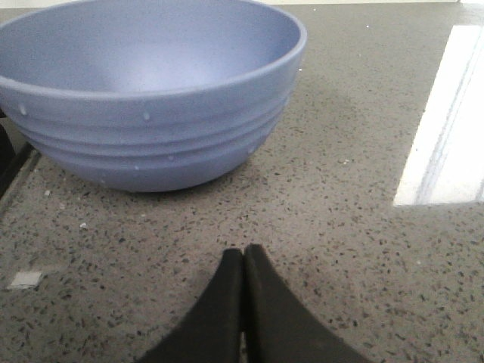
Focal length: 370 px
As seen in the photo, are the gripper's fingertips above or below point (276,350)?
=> above
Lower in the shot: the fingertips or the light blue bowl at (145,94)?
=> the fingertips
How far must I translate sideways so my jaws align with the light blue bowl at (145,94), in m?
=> 0.03 to the left
